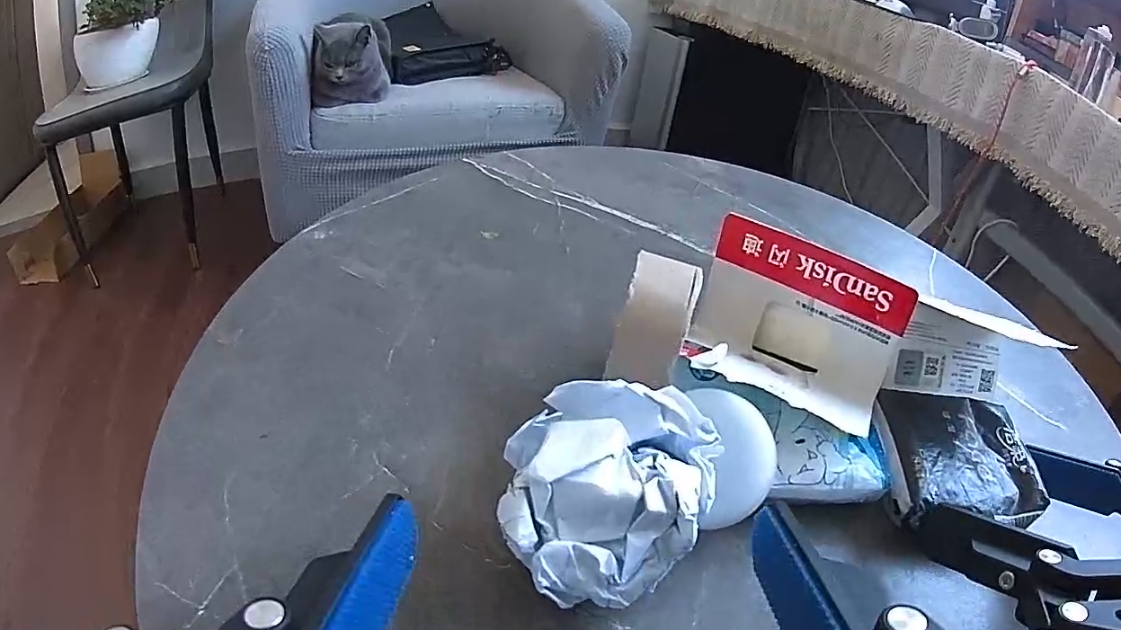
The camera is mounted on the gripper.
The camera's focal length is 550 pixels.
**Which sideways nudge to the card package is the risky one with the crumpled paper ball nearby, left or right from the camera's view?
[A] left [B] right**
[A]

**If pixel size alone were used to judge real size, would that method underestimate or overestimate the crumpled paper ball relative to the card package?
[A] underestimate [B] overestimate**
[B]

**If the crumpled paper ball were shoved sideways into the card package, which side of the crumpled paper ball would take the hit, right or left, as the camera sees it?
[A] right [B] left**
[A]

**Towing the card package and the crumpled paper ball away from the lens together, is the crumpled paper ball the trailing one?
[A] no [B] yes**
[B]

